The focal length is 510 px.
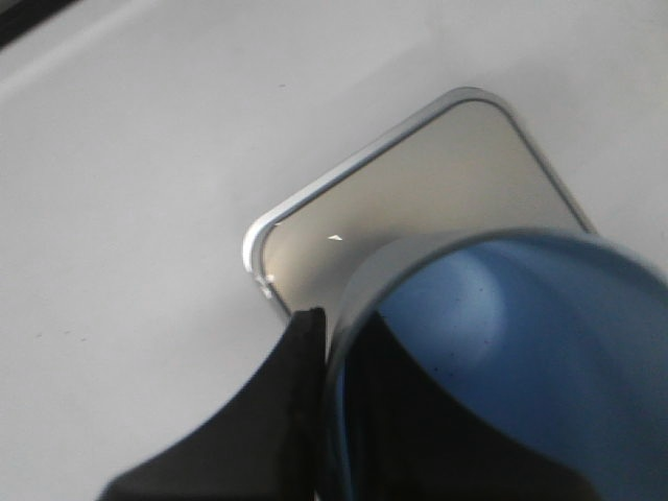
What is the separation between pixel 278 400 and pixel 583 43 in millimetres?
275

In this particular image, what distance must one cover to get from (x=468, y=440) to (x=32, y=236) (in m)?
0.26

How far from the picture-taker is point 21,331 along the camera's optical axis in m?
0.26

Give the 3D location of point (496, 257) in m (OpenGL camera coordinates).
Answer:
(0.061, -0.011, -0.193)

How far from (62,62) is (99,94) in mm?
26

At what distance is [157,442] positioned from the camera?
259mm

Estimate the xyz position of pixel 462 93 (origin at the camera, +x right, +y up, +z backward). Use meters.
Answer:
(0.068, 0.071, -0.272)

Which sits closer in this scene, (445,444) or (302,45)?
(445,444)

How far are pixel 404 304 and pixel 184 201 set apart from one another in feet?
0.42

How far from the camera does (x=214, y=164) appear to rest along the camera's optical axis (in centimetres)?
26.8

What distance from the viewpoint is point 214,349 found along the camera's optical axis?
0.861 feet

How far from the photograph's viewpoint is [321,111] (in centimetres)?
27.0

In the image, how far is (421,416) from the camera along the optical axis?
0.244 ft

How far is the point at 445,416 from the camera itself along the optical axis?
7.4cm

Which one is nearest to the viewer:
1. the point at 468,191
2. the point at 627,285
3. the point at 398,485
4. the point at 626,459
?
the point at 398,485

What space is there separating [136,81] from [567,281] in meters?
0.23

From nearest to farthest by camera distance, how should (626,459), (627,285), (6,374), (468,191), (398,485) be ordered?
(398,485) < (626,459) < (627,285) < (468,191) < (6,374)

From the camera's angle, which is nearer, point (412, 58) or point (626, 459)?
point (626, 459)

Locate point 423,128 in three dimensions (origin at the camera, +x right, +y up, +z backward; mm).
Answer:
(41, 45, -236)

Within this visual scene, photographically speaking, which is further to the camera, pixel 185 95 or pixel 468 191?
pixel 185 95

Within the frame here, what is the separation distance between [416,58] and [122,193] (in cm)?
17.0

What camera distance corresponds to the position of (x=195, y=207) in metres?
0.27

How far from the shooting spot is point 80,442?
10.14 inches
